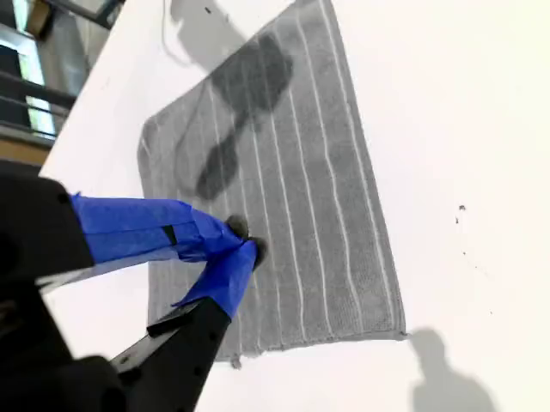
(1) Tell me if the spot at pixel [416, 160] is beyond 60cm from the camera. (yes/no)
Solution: no
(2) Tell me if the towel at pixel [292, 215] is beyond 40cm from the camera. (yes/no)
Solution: no
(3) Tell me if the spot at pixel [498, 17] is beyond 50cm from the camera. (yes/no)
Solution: no
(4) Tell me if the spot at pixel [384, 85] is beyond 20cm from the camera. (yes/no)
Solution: yes
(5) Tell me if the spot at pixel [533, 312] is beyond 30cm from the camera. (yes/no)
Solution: no
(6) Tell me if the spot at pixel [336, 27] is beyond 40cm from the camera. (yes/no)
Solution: no
